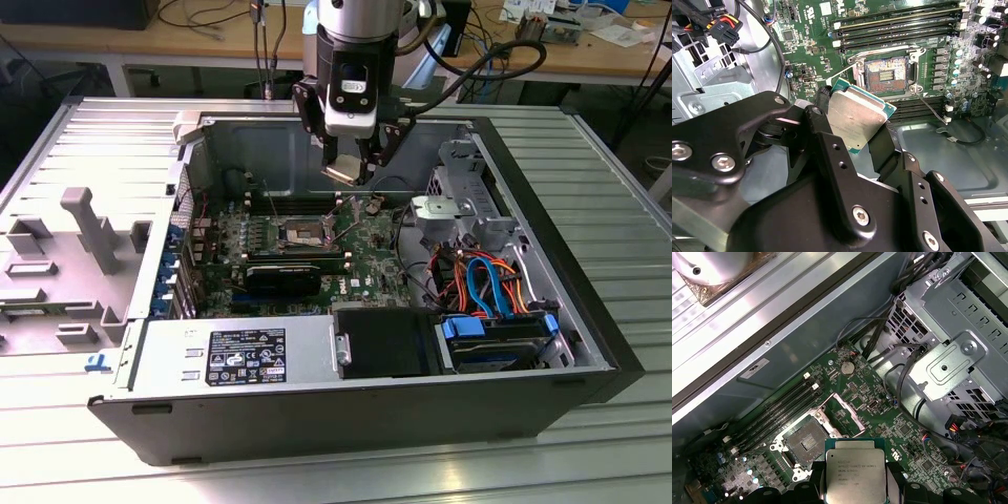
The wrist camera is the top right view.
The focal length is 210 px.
Tell me if the cpu at (856, 118) is farther away than point (945, 29).
A: No
B: Yes
A
What's the additional depth of point (785, 126) compared with point (828, 155)? Measure in cm. Roughly is fine.
3 cm
Can you tell if point (734, 192) is closer to the camera than point (977, 47)?
A: Yes
B: No
A
